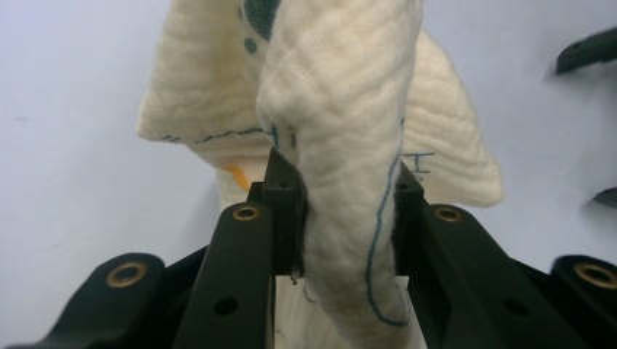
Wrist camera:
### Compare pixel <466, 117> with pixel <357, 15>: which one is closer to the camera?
Pixel <357, 15>.

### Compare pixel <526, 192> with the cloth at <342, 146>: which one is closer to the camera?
The cloth at <342, 146>.

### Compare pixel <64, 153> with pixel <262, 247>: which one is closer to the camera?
Pixel <262, 247>.

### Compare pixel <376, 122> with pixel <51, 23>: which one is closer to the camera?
Pixel <376, 122>.

